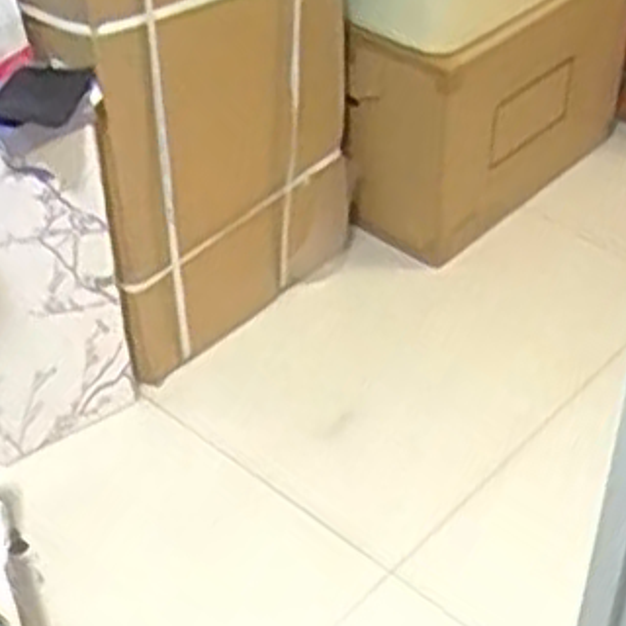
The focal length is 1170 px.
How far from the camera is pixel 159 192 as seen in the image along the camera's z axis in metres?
1.48

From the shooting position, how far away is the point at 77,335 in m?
1.53

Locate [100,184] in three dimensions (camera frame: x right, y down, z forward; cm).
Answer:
(-25.5, -15.4, 142.1)

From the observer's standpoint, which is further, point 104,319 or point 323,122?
point 323,122

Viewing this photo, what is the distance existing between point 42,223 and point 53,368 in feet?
0.75

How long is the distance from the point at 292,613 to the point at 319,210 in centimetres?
61.3

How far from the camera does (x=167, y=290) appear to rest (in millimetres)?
1622

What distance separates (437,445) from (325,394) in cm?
20.0

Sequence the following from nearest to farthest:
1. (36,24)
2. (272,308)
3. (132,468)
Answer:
(36,24)
(132,468)
(272,308)

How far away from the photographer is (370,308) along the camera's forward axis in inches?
75.02

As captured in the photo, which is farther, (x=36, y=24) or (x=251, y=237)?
(x=251, y=237)

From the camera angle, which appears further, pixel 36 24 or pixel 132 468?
pixel 132 468

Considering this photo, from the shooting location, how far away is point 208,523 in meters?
1.67

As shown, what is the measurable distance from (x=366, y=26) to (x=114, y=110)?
450 mm

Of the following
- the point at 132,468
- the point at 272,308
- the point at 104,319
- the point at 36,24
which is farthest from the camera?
the point at 272,308

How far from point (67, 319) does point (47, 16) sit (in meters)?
0.39

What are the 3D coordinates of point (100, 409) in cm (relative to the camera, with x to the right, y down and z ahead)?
(-29.6, 13.5, 165.4)

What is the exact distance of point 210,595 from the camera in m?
1.68

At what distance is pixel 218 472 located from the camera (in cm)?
164.9

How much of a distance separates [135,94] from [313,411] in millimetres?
691

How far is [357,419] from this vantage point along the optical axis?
188.6 centimetres

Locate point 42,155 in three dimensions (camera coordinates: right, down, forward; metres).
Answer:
(-0.305, -0.178, 1.337)

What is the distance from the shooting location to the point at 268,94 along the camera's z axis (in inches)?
65.72
